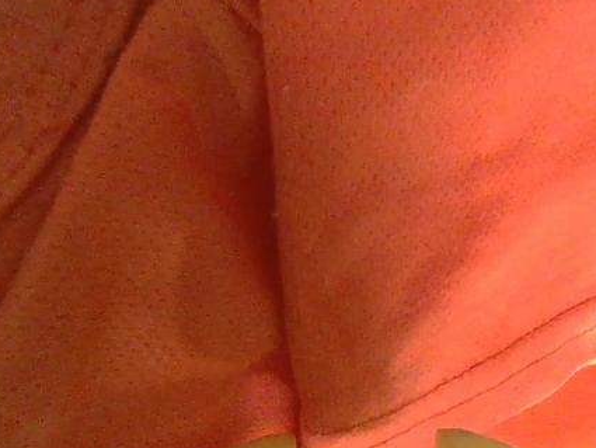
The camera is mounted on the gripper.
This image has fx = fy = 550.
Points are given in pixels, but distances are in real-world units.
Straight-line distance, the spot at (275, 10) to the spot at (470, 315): 62 millimetres.
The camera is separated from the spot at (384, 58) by 74 millimetres.
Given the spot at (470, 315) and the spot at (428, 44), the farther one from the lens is the spot at (470, 315).
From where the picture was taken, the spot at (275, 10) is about 69 millimetres away.
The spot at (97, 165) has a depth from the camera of 71 millimetres.
